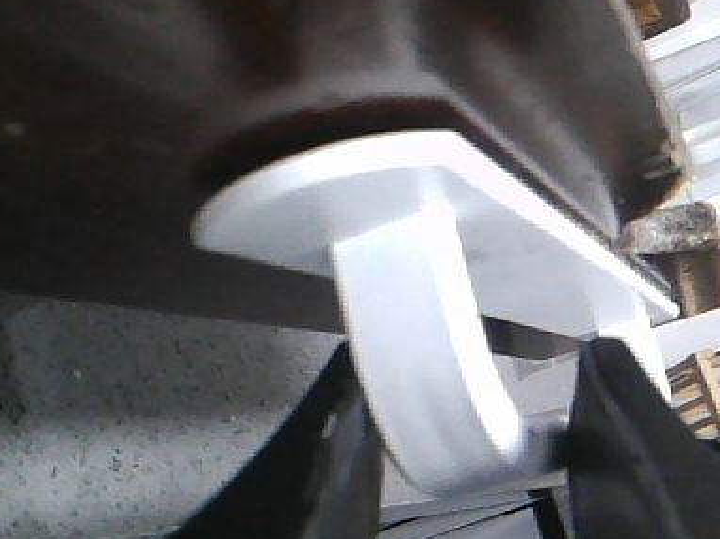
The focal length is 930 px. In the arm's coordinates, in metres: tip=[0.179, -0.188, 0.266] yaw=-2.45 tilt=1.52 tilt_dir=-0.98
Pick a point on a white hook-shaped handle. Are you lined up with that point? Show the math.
White hook-shaped handle: pixel (417, 336)
Where the gripper would land if it went straight down: (480, 413)
Offset right in the picture: about -0.025 m
Offset up in the picture: about -0.017 m, ignoring height (the point only appears above the landing spot because of the viewpoint)
Picture right, in the arm's axes = (cos(yaw), sin(yaw)) = (cos(-2.45), sin(-2.45)) = (-0.770, -0.638)
Picture up, in the arm's axes = (-sin(yaw), cos(yaw)) = (0.638, -0.770)
Move = offset right * picture right + offset up * picture up = -0.025 * (-0.770, -0.638) + (-0.017) * (0.638, -0.770) = (0.008, 0.029) m
Target = tip + move = (0.179, -0.188) + (0.008, 0.029) = (0.187, -0.159) m
Length of the move = sqrt(0.008^2 + 0.029^2) = 0.030 m
Lined up (within 0.02 m)? 0.030 >= 0.02, so no
